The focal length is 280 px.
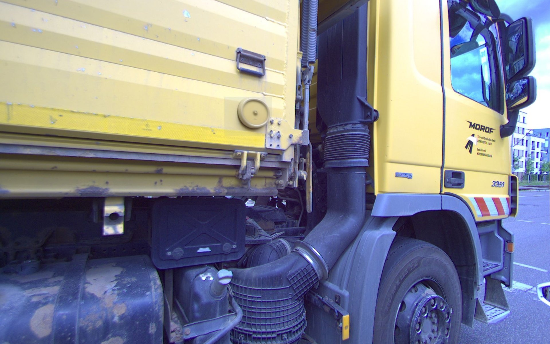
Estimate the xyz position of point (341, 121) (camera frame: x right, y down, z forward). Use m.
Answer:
(0.38, -0.30, 1.67)

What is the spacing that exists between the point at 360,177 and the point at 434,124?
585 mm

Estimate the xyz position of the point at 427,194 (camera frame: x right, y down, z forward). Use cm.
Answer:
(94, 12, 176)

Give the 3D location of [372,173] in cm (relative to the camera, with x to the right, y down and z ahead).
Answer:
(53, 0, 157)

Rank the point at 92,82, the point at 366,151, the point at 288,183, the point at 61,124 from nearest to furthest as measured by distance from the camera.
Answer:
the point at 61,124, the point at 92,82, the point at 366,151, the point at 288,183

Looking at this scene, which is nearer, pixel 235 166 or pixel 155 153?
pixel 155 153

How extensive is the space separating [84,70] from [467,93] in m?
2.32

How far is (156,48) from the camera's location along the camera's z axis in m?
1.02

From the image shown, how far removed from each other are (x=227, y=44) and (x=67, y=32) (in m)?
0.60

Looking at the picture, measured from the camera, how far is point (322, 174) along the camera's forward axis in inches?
70.8

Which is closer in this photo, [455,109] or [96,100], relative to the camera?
[96,100]

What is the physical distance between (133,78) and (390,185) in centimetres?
138

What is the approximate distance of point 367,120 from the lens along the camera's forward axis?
5.21ft

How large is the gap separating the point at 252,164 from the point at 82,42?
2.65 feet

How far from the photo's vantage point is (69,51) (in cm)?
107

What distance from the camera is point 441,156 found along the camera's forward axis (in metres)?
1.94

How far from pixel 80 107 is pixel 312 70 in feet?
3.06

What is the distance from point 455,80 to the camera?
1876 millimetres

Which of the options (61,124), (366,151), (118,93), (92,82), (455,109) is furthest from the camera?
(455,109)

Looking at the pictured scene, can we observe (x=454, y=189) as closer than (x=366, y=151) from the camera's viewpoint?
No

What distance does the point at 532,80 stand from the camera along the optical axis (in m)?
2.02

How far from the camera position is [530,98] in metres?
2.07

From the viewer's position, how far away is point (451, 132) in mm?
1935
